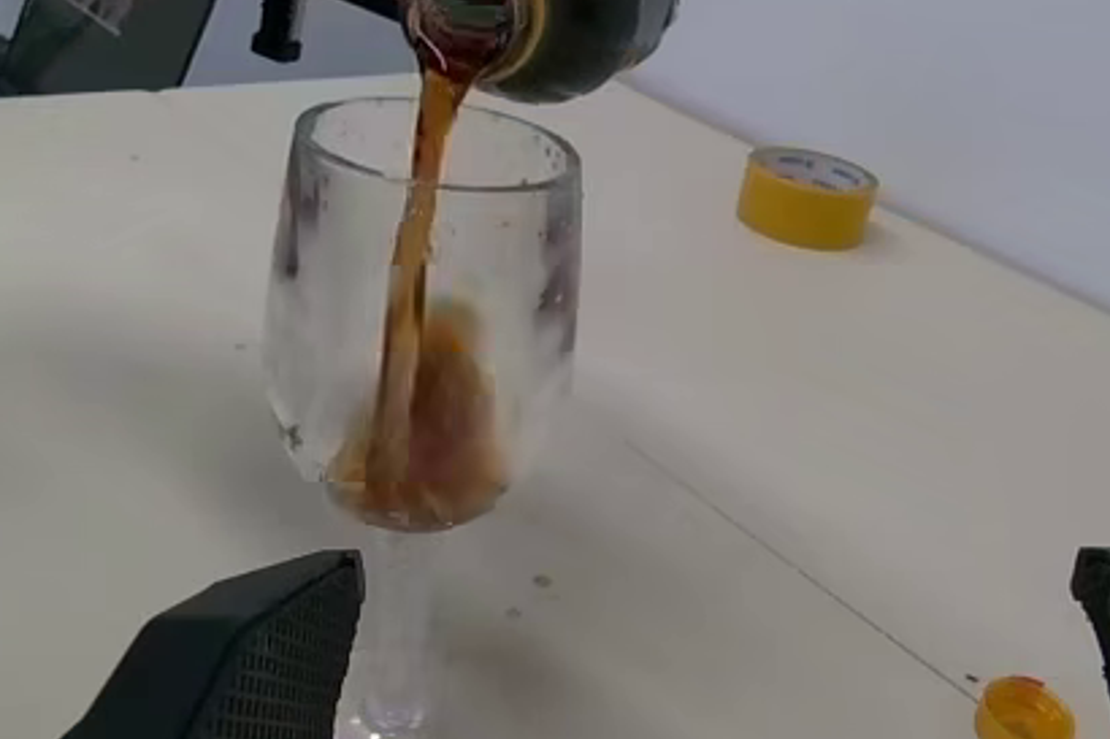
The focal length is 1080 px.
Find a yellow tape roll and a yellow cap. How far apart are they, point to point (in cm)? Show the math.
Yellow tape roll: at (808, 198), depth ≈ 67.4 cm
Yellow cap: at (1024, 724), depth ≈ 34.8 cm
Difference across the image ≈ 25.7 cm
Depth difference = 67.4 - 34.8 = 32.6 cm
Total distance = sqrt(difference across the image^2 + depth difference^2) = sqrt(25.7^2 + 32.6^2) = 41.5 cm
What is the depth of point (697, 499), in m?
0.432
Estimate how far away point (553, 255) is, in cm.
22.2
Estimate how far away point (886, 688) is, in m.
0.357
